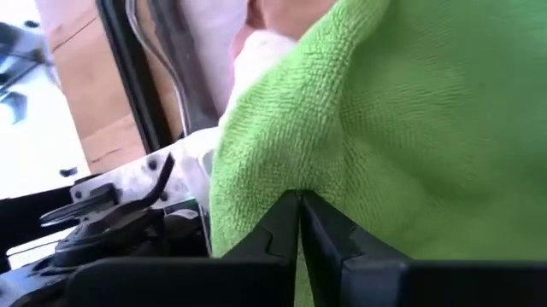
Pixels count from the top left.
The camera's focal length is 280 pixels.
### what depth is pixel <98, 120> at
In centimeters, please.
31.2 centimeters or so.

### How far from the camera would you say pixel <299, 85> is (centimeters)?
11.1 centimeters or so.

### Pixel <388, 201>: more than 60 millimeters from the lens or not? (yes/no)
Yes.

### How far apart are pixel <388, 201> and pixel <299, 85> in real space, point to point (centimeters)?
They're about 6.5 centimeters apart.

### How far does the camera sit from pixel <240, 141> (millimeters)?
I'd say 120 millimeters.

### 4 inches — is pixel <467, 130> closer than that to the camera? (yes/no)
No.

